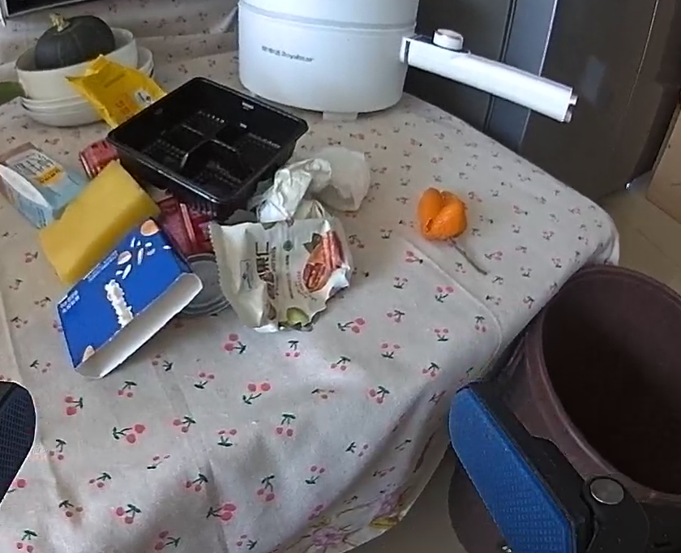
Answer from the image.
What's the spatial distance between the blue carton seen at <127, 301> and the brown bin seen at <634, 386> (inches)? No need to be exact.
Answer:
about 21 inches
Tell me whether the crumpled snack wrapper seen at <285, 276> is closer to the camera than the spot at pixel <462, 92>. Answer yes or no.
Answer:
yes
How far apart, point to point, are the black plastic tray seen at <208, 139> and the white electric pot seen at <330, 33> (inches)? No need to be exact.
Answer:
about 9 inches
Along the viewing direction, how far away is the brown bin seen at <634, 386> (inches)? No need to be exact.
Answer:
about 20 inches
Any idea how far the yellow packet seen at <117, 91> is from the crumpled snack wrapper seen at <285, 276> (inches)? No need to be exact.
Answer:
about 9 inches
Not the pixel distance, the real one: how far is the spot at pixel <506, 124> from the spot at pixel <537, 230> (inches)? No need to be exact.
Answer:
about 12 inches
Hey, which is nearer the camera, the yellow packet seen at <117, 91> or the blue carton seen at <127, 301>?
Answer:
the blue carton
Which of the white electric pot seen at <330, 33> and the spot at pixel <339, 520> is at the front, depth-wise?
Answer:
the spot at pixel <339, 520>
